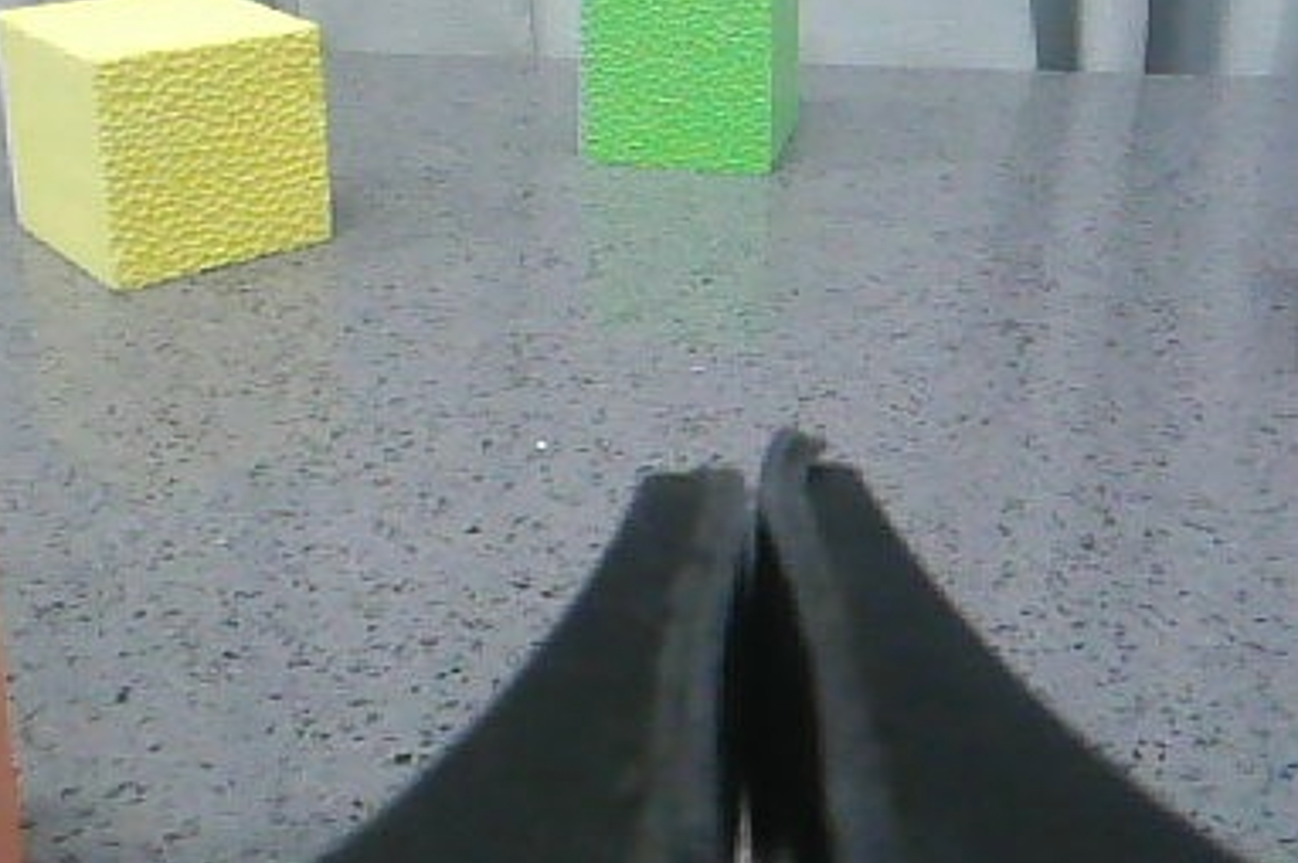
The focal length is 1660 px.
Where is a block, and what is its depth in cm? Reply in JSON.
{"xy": [168, 110], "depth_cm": 41.1}
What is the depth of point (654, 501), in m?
0.114
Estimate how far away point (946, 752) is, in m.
0.079
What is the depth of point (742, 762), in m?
0.107
